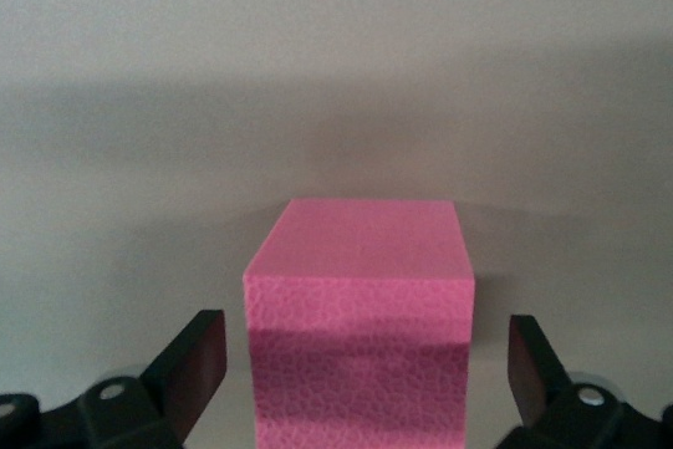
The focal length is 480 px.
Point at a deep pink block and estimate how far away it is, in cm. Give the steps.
Pixel: (356, 274)
Edges: (246, 324), (472, 324)
Apparent size = 472 - 246 = 226 px
Actual size ~ 5.7 cm
Depth = focal length * actual size / apparent size = 480 * 5.7 / 226 = 12.1 cm
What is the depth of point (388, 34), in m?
0.155
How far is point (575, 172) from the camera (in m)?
0.172
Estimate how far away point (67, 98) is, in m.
0.163
